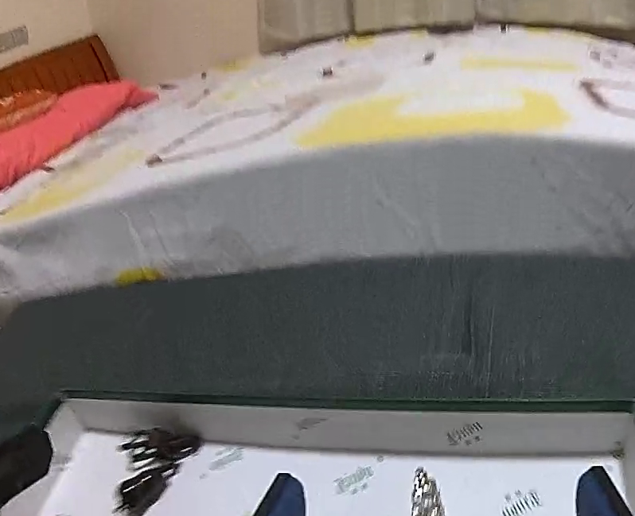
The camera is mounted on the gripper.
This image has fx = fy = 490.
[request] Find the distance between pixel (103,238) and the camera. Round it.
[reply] 22 inches.
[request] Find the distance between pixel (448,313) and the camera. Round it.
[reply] 13 inches.
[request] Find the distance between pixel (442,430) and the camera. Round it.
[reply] 8 inches.
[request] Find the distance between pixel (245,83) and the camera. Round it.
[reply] 45 inches.
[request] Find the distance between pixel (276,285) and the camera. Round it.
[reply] 16 inches.
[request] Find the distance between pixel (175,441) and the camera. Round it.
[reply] 10 inches.
